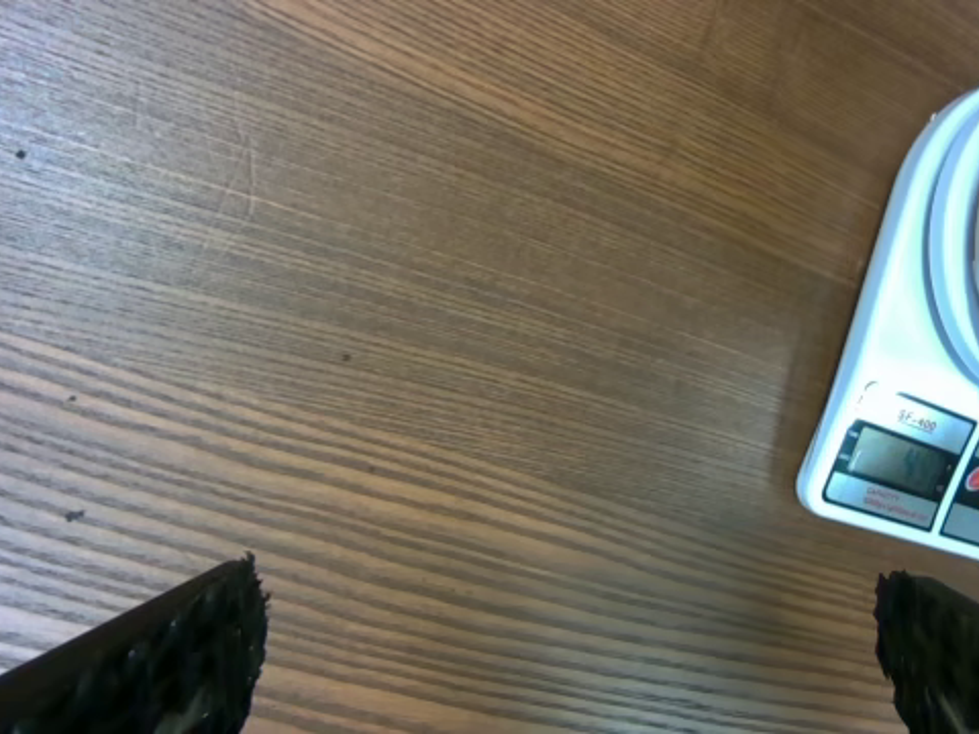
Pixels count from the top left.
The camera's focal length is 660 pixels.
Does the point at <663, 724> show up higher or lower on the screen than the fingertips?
In the shot, the point at <663, 724> appears lower than the fingertips.
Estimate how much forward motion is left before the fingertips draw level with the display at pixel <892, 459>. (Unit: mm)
Looks like 171 millimetres.
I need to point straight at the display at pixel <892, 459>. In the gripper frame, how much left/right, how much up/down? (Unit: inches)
To line the gripper up with the display at pixel <892, 459> in its own frame, it should move 5.3 inches to the right and 3.5 inches down.
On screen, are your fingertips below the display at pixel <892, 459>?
Yes.
